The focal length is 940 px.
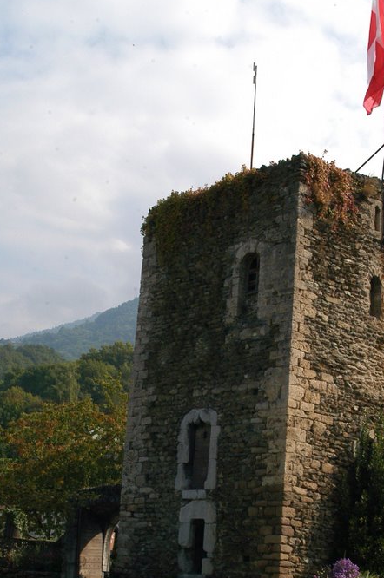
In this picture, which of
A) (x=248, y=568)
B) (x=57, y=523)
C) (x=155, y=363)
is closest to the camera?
(x=248, y=568)

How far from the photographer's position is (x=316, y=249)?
64.4 feet

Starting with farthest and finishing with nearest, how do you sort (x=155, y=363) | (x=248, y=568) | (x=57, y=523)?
(x=57, y=523) > (x=155, y=363) > (x=248, y=568)

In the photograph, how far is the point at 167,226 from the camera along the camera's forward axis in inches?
883

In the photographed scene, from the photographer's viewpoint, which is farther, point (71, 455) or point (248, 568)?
point (71, 455)

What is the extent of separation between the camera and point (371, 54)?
22.1 meters

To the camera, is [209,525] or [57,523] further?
[57,523]

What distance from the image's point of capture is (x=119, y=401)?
36.4 m

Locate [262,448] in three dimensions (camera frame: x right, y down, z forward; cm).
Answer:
(139, 313, 1842)

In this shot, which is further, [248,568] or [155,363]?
[155,363]

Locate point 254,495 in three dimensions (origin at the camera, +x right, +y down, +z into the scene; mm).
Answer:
(1231, 4046, 18263)

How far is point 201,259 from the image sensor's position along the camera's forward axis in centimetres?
2135

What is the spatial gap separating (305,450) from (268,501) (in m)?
1.23

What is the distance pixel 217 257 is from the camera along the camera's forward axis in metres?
20.9

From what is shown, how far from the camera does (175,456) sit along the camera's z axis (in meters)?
20.4

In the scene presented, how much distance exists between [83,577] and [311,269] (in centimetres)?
832

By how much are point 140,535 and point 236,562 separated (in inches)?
124

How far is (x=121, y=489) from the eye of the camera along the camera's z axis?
71.6 ft

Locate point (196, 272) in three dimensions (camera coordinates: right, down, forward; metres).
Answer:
(0.11, -0.38, 21.34)

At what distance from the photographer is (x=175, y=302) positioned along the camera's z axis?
850 inches

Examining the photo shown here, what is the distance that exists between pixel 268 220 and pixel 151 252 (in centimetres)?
371

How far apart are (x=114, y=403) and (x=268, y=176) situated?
1781cm

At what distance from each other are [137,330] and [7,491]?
8.50 meters
